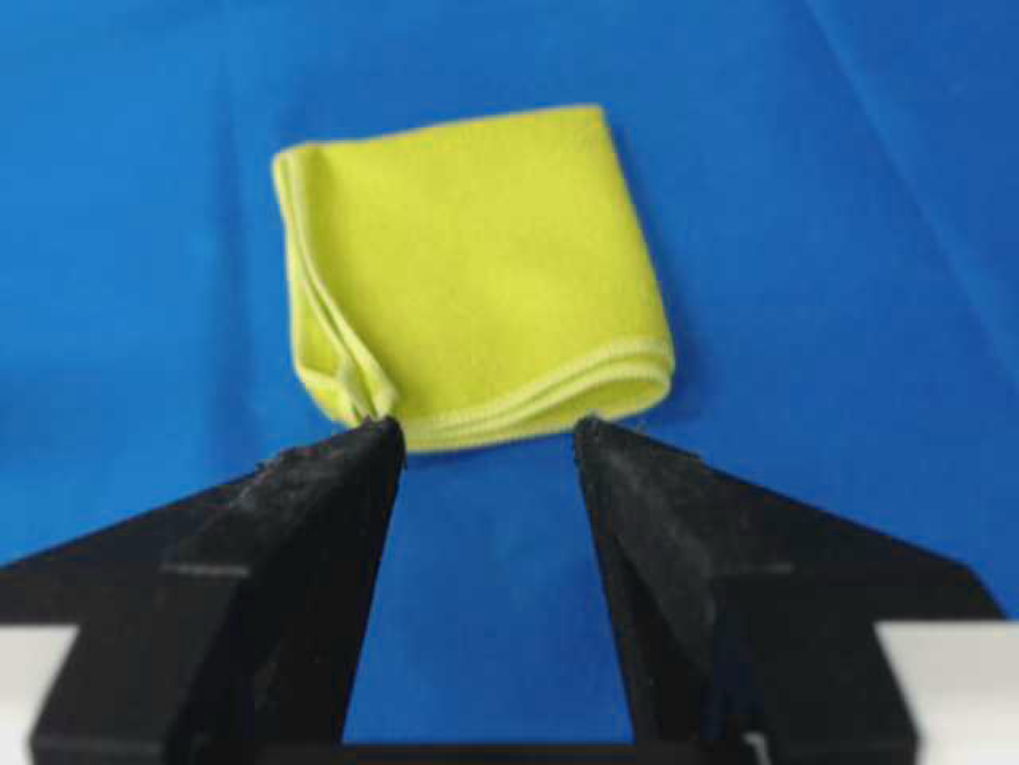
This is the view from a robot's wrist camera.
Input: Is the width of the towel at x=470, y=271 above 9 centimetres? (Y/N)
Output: Y
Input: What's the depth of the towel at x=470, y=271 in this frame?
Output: 39.8 centimetres
